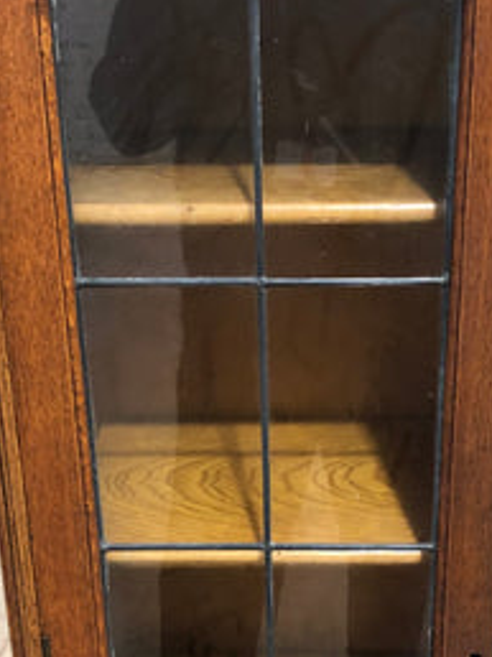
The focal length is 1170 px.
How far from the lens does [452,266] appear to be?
0.96 metres

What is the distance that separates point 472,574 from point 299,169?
385 mm

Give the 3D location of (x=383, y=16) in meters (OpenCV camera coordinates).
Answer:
(0.11, -0.24, 0.94)

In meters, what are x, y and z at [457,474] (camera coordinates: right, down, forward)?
(0.18, 0.13, 1.01)

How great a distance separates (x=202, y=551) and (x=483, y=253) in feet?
1.25

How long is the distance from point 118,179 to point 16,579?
0.36 meters

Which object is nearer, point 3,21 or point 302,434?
point 3,21

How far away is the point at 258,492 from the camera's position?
108 centimetres

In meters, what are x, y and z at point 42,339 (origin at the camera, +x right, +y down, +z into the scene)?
(-0.17, 0.01, 0.98)

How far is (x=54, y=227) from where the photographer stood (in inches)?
37.8

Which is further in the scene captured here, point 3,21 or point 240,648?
point 240,648

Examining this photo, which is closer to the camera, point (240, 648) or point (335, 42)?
point (335, 42)

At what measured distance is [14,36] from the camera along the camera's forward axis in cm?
92

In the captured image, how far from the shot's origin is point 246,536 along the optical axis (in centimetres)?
108

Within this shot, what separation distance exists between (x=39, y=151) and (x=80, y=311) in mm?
136

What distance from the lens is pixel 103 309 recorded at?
3.33 ft

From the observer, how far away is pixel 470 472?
1004mm

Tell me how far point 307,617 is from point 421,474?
0.66 feet

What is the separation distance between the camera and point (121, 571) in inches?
42.7

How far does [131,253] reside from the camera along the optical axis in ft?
3.31

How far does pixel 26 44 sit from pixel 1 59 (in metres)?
0.02
